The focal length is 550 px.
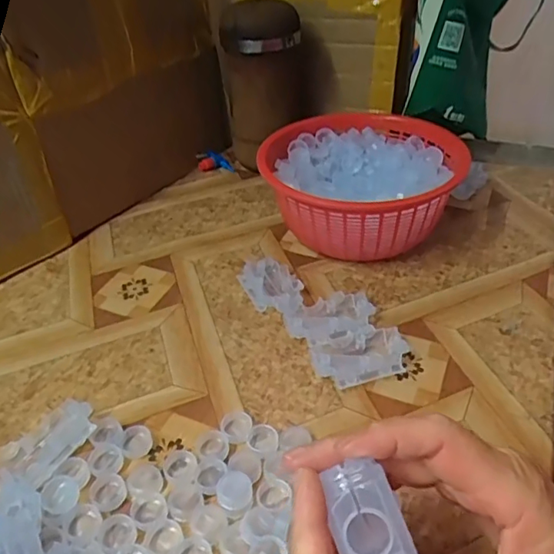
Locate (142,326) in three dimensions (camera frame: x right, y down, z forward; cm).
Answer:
(-10.9, 4.0, 44.4)

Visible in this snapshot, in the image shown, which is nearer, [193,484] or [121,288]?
[193,484]

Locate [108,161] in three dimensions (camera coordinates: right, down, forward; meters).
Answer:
(-0.171, -0.117, 0.557)

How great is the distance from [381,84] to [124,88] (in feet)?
1.00

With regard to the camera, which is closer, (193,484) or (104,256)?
(193,484)

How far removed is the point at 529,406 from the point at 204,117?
488 mm

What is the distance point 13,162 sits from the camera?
469 millimetres

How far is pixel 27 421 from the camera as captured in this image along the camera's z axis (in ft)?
1.22

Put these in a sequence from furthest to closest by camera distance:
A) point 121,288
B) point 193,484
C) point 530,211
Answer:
point 530,211
point 121,288
point 193,484

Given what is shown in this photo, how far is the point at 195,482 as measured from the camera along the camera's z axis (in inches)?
12.67

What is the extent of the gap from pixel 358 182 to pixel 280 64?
0.17 m

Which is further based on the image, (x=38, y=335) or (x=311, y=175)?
(x=311, y=175)

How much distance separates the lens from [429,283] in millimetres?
468

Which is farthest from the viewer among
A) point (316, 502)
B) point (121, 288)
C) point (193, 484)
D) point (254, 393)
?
point (121, 288)

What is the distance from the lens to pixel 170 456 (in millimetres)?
343

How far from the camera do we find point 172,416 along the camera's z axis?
369 mm

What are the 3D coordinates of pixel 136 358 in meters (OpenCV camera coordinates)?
(-0.106, 0.061, 0.414)

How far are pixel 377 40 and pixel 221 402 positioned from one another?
467 millimetres

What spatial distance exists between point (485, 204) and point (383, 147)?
0.419 feet

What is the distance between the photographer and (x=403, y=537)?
21.0 centimetres

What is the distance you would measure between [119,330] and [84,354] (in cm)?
3.5

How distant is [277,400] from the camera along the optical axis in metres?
0.37

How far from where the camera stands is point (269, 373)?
39.6cm
